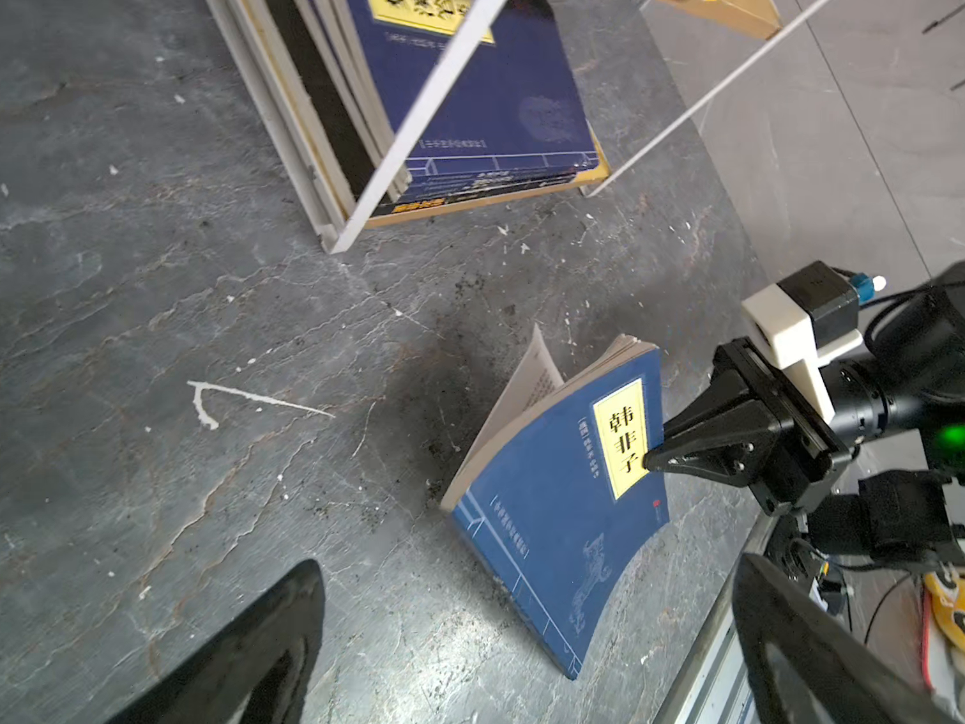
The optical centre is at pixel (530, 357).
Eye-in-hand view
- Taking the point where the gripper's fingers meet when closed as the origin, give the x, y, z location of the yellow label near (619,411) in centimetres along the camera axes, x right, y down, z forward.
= (5.0, -1.5, 14.8)
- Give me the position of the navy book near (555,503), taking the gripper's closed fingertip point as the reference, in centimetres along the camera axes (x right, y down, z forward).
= (1.4, 3.3, 14.5)
